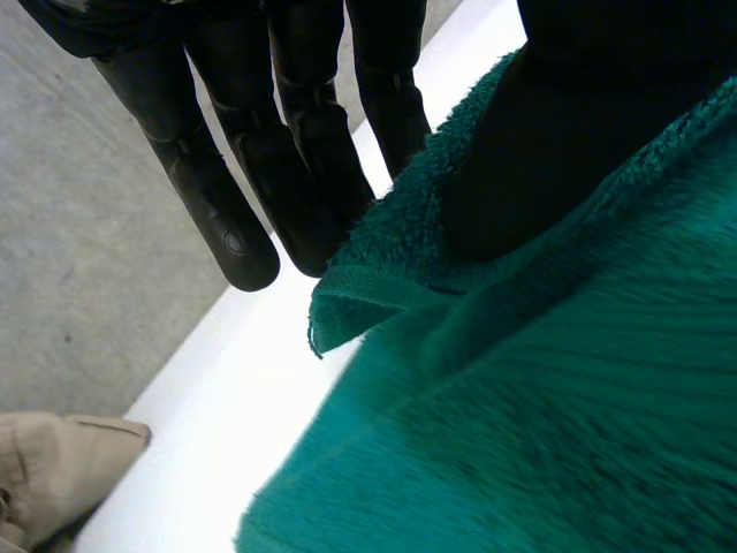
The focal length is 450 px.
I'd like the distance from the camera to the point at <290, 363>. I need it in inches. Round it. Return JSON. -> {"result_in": 11}
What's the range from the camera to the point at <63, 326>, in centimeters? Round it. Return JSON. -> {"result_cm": 49}
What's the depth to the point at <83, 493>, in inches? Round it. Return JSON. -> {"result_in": 14}
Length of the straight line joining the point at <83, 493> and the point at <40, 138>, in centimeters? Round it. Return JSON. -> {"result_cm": 35}
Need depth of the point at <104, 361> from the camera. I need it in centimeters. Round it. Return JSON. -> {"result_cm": 51}
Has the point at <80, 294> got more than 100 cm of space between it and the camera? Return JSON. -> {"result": false}
